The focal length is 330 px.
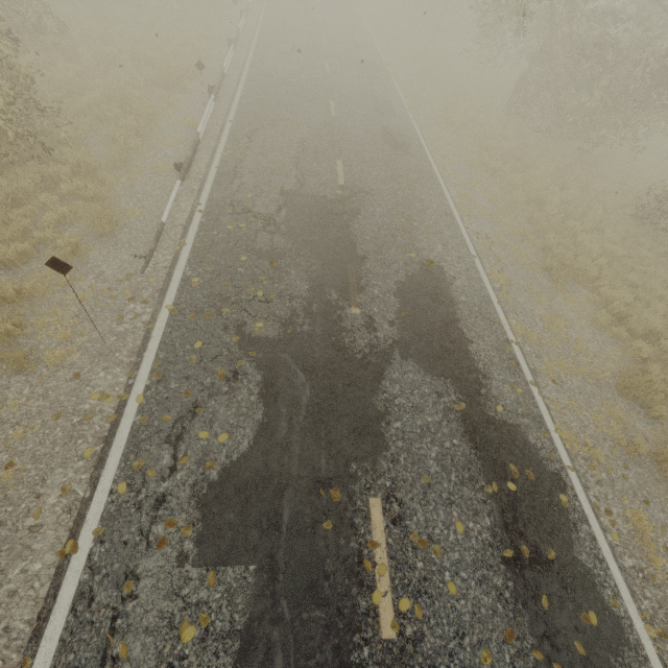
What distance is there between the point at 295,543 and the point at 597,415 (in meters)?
6.34

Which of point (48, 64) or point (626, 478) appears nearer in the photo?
point (626, 478)

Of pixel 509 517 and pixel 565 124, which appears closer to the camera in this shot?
pixel 509 517

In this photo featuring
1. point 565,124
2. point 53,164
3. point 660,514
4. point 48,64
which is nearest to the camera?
point 660,514

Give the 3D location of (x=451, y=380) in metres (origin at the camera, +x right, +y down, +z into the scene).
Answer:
(2.24, 0.88, 6.36)

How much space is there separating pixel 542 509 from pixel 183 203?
32.2 feet

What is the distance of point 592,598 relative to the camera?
15.2ft

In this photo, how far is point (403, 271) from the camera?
8008 millimetres

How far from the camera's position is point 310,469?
4883 millimetres

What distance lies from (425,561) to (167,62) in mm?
17315

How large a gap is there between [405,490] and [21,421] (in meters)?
5.66

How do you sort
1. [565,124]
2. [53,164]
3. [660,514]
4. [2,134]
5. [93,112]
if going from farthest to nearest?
[565,124]
[93,112]
[53,164]
[2,134]
[660,514]

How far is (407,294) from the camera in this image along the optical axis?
7.55 meters

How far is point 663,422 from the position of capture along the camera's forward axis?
708 centimetres

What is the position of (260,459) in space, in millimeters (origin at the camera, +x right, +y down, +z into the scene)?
(-1068, 1825, 4848)

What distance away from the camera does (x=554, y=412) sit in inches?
261

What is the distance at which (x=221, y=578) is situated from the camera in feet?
13.0

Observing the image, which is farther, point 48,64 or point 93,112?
point 48,64

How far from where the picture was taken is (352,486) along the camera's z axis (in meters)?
4.84

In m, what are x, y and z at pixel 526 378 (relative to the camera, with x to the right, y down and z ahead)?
(3.96, 0.91, 6.87)

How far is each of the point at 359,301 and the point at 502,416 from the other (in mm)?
3523

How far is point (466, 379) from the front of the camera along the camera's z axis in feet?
21.2

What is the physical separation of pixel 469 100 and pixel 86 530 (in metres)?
22.2
